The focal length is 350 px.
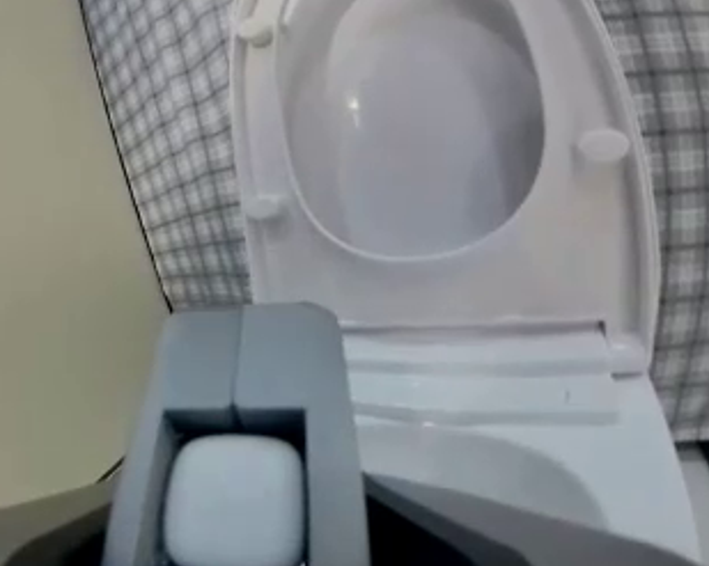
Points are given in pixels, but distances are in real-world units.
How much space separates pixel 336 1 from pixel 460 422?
424 mm

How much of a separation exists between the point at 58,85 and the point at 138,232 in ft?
1.659

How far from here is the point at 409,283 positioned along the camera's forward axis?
314 mm

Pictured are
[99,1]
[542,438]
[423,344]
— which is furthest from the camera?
[99,1]

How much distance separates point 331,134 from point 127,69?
809 millimetres

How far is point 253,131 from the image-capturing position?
33.3 centimetres

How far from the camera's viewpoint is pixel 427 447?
0.276 meters

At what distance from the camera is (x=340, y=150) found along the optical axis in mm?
365

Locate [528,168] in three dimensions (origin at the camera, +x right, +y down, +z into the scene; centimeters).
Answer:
(15.9, -10.2, 30.5)

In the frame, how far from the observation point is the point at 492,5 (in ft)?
0.880

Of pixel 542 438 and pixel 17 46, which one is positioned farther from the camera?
pixel 17 46

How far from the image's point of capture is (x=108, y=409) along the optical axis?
74.3 cm

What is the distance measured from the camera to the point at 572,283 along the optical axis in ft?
0.902

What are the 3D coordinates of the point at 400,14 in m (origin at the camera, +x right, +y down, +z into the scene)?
(0.059, -0.271, 0.313)

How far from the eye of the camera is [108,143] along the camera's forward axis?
0.834 metres

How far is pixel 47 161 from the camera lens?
643 millimetres

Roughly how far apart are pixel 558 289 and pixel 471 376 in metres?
0.101

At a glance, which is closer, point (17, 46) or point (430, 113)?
point (430, 113)

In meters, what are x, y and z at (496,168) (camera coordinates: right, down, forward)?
(0.135, -0.105, 0.320)

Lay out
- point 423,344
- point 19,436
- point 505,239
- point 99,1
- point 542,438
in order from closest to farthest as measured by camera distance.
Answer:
point 542,438 < point 505,239 < point 423,344 < point 19,436 < point 99,1

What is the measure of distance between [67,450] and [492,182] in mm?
1002

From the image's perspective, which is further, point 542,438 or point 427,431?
point 427,431

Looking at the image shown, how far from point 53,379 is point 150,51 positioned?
0.863m
